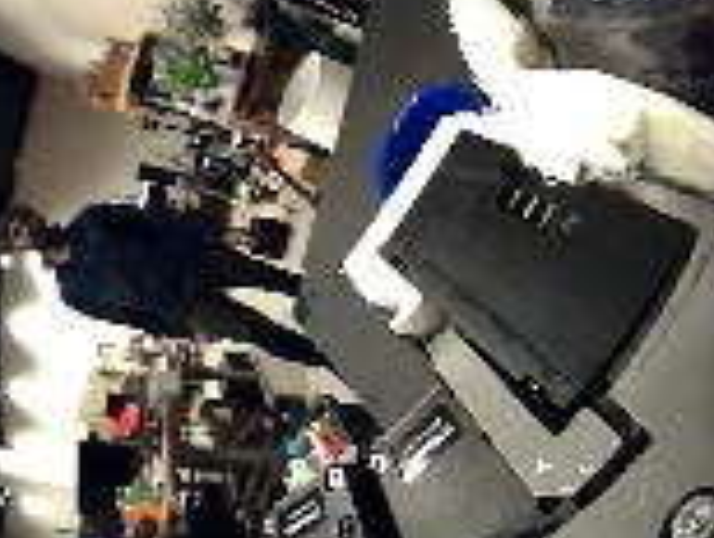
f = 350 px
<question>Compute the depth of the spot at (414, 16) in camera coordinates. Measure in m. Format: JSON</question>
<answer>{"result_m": 0.5}</answer>
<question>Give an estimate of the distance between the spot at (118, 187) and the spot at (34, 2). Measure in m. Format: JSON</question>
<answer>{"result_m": 4.2}</answer>
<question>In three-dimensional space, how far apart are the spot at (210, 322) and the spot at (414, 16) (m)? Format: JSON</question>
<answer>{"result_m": 1.4}</answer>
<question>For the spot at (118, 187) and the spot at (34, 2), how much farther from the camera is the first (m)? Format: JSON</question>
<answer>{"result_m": 3.7}</answer>
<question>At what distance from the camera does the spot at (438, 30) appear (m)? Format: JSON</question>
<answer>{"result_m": 0.5}</answer>
